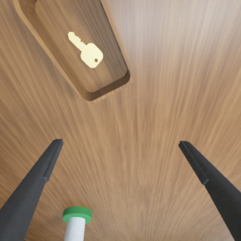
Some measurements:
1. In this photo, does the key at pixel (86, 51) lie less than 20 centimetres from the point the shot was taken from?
yes
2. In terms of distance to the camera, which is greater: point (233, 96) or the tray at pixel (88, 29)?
point (233, 96)
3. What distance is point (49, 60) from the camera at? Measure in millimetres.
126 millimetres
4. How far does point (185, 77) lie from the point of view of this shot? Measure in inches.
6.2 inches
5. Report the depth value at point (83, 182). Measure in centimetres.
27.7 centimetres
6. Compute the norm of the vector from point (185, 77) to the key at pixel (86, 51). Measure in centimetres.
11.9 centimetres
